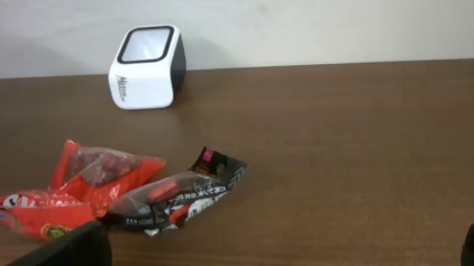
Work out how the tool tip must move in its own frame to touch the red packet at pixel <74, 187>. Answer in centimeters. 18.6 cm to the left, 12.6 cm down and 18.8 cm forward
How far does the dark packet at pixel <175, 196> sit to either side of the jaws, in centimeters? 9.7 cm to the left
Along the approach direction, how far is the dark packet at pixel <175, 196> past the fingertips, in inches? roughly 7.3 in
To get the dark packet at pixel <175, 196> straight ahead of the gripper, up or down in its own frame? down
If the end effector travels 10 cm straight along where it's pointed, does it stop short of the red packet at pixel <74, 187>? yes
